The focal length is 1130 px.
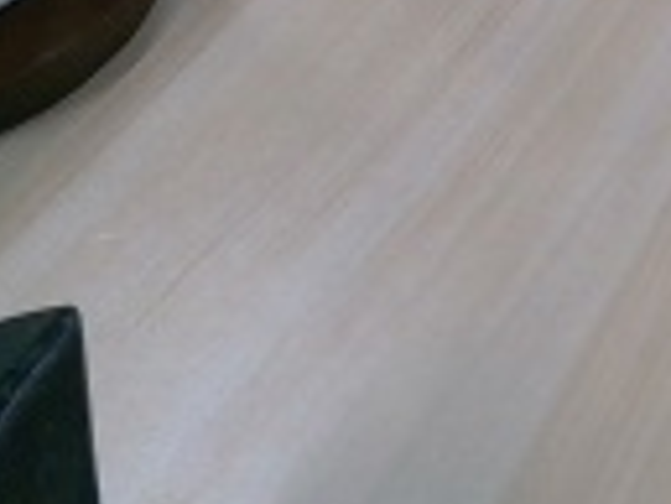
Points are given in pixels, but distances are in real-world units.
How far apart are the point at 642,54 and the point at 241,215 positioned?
0.082 metres

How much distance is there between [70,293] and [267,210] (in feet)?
0.107

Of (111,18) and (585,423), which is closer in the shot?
(585,423)

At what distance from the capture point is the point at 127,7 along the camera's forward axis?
0.622 feet

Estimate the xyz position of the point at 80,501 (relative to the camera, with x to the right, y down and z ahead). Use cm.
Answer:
(-2.2, 2.2, 10.0)

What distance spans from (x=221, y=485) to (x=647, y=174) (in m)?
0.089

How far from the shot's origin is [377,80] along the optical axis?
0.642 feet

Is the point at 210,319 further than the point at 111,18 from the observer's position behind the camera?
No

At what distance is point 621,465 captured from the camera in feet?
0.516

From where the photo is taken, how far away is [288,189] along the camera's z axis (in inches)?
7.13

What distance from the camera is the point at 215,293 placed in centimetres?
16.9

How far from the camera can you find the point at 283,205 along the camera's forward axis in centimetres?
17.9

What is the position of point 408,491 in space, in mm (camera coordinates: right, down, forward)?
(10, 33, 153)

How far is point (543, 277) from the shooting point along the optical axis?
17.5 centimetres

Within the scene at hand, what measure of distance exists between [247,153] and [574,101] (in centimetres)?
5.8

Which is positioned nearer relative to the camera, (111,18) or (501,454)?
(501,454)

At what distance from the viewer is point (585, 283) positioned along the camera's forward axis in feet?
0.573

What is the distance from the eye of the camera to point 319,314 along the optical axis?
0.168 meters

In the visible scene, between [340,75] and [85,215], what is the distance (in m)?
0.051

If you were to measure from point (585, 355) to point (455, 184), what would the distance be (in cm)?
3.6

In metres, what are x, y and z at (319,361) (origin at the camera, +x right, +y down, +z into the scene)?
(-0.002, 0.016, 0.163)
